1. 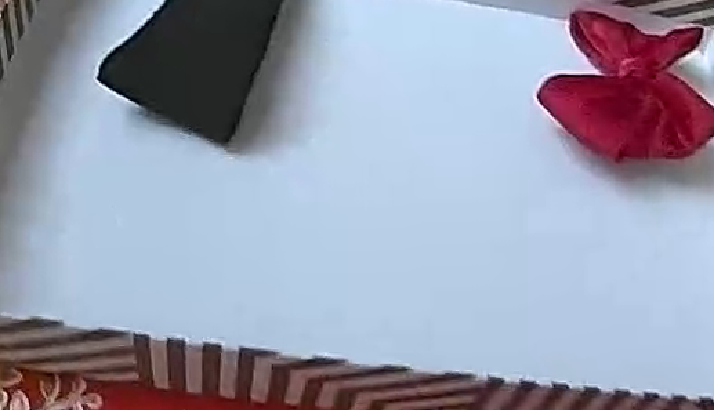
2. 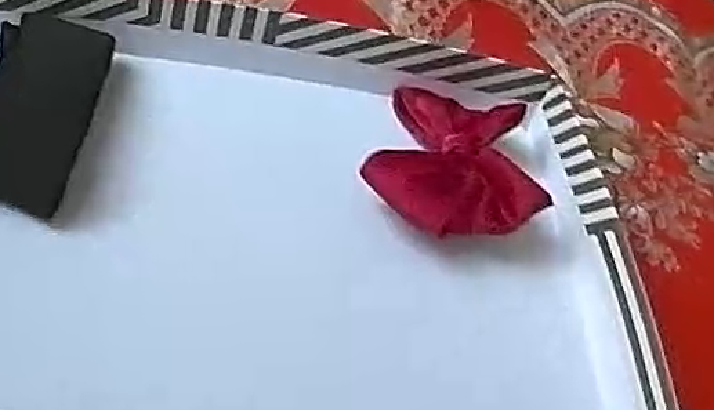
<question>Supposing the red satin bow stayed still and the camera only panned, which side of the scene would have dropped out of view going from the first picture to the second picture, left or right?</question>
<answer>left</answer>
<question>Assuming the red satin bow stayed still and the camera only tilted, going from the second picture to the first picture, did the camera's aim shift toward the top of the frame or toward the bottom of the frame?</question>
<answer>toward the bottom of the frame</answer>
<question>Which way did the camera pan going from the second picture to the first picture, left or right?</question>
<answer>left</answer>
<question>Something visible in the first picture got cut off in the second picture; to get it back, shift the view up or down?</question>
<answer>down</answer>
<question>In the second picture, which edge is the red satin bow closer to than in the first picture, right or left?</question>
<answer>left</answer>
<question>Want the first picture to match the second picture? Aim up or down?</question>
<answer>up</answer>
